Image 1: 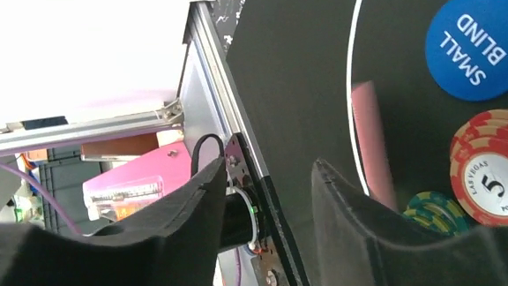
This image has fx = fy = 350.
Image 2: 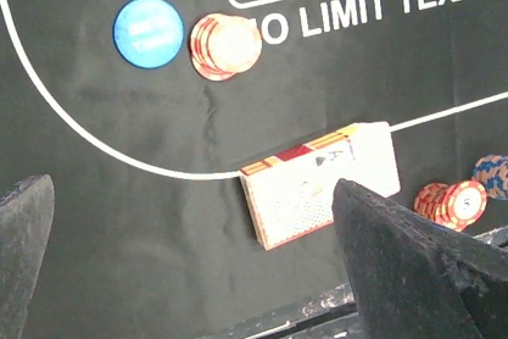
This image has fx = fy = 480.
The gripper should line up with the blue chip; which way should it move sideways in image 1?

right

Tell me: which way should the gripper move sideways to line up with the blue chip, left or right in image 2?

left

